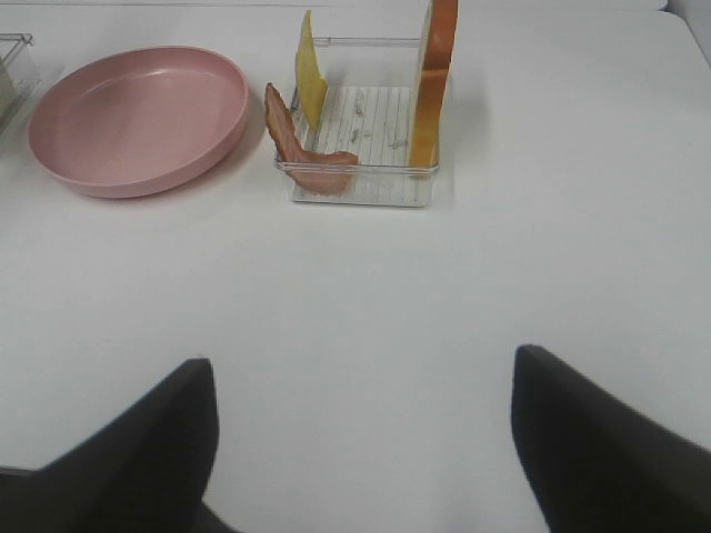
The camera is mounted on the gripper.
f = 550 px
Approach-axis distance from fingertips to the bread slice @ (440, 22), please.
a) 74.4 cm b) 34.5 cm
b)
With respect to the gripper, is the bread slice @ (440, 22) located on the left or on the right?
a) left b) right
b)
